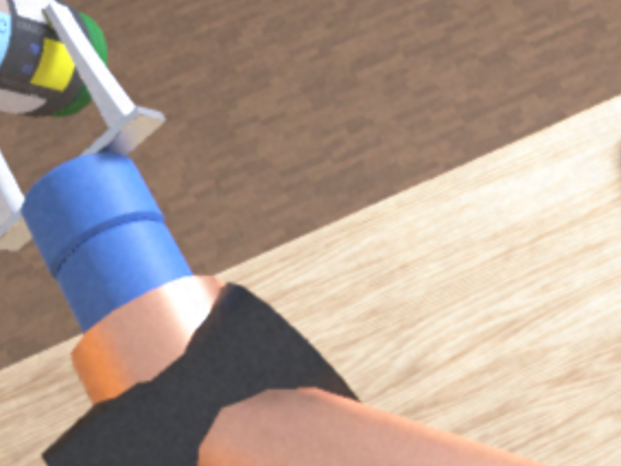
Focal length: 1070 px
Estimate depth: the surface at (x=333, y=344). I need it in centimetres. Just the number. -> 69.1
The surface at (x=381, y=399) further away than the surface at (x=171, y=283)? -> Yes
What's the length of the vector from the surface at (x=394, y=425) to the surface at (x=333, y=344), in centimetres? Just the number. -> 26.2
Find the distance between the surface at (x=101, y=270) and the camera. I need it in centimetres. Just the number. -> 51.7
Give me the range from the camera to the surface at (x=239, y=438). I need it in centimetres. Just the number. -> 45.3
